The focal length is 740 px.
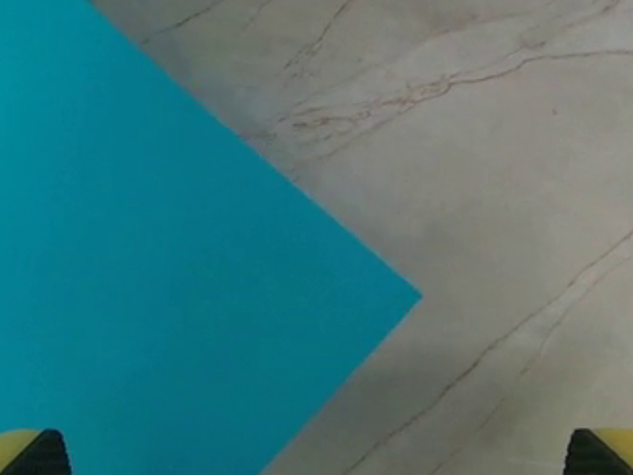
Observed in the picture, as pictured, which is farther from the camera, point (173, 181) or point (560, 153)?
point (560, 153)

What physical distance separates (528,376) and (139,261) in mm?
68

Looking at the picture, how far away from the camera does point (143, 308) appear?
10.5cm

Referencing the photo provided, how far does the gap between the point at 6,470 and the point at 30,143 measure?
0.159ft

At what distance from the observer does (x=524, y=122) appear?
0.13 m

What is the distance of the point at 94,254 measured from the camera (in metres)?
0.11

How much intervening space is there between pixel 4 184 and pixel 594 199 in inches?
3.75

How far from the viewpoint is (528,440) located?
12.6 centimetres

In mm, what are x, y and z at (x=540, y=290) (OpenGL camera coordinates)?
(38, -9, -126)

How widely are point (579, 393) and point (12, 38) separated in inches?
4.16

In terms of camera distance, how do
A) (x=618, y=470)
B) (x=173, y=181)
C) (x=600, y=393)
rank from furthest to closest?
(x=600, y=393), (x=173, y=181), (x=618, y=470)

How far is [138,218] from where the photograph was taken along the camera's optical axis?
0.10 meters

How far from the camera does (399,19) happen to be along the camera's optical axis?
0.13 m

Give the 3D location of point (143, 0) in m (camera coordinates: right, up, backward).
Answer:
(-0.034, 0.046, -0.141)

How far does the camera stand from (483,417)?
127 millimetres

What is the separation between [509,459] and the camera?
0.13 metres

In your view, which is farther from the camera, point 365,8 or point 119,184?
point 365,8

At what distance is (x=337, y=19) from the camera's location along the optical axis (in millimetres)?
134

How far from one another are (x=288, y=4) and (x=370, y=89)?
23 mm

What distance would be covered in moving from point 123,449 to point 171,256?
0.099 feet

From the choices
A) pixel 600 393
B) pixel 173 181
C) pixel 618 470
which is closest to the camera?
pixel 618 470

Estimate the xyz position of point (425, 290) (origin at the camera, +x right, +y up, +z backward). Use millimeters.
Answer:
(19, -9, -130)

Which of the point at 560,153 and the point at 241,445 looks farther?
the point at 560,153
